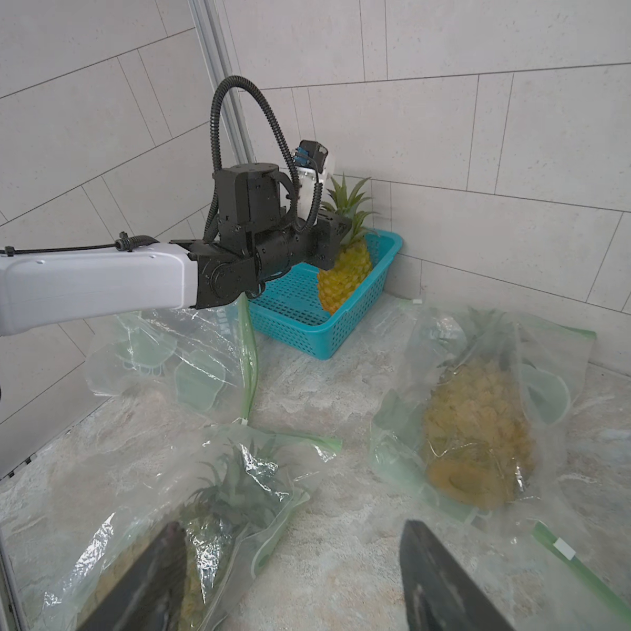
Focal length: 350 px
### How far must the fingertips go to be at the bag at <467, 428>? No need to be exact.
312 millimetres

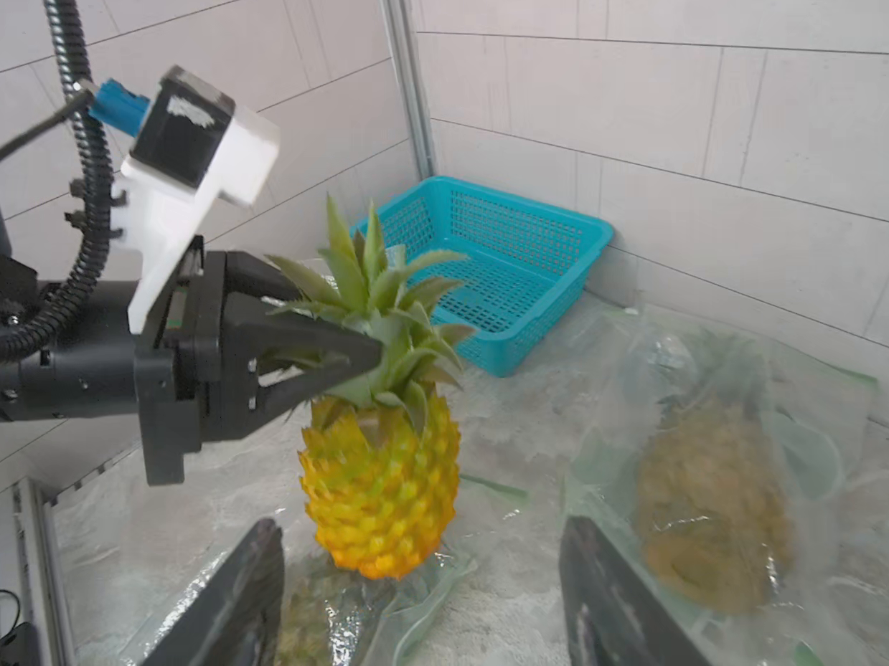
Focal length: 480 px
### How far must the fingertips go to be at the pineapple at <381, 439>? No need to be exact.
186 millimetres

